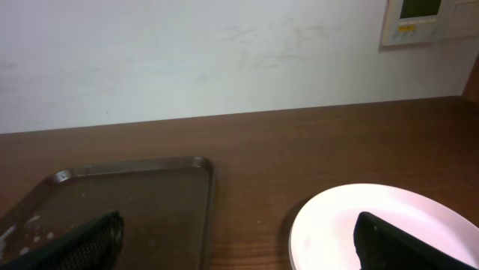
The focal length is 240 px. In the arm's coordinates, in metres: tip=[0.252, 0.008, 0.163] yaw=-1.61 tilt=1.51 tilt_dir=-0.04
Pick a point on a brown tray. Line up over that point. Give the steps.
Brown tray: at (159, 190)
Going straight down, the gripper lands: below the image
Offset right in the image ≈ -0.142 m
Offset up in the image ≈ 0.231 m
Image right, in the arm's axes = (cos(yaw), sin(yaw)) = (cos(-1.61), sin(-1.61)) = (-0.039, -0.999)
Image up, in the arm's axes = (-sin(yaw), cos(yaw)) = (0.999, -0.039)
Move = offset right · image right + offset up · image up = -0.142 · (-0.039, -0.999) + 0.231 · (0.999, -0.039) = (0.236, 0.133) m
New position = tip + move = (0.252, 0.008) + (0.236, 0.133) = (0.488, 0.141) m
Length of the move = √(0.236² + 0.133²) = 0.271 m
Lined up to begin with (within 0.02 m)? 0.271 ≥ 0.02, so no
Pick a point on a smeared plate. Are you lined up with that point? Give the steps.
Smeared plate: at (322, 244)
Going straight down, the gripper lands: below the image
Offset right in the image ≈ 0.081 m
Offset up in the image ≈ 0.117 m
Image right, in the arm's axes = (cos(yaw), sin(yaw)) = (cos(-1.61), sin(-1.61)) = (-0.039, -0.999)
Image up, in the arm's axes = (-sin(yaw), cos(yaw)) = (0.999, -0.039)
Move = offset right · image right + offset up · image up = 0.081 · (-0.039, -0.999) + 0.117 · (0.999, -0.039) = (0.114, -0.085) m
New position = tip + move = (0.252, 0.008) + (0.114, -0.085) = (0.366, -0.077) m
Length of the move = √(0.114² + (-0.085)²) = 0.142 m
Lined up (within 0.02 m)? 0.142 ≥ 0.02, so no
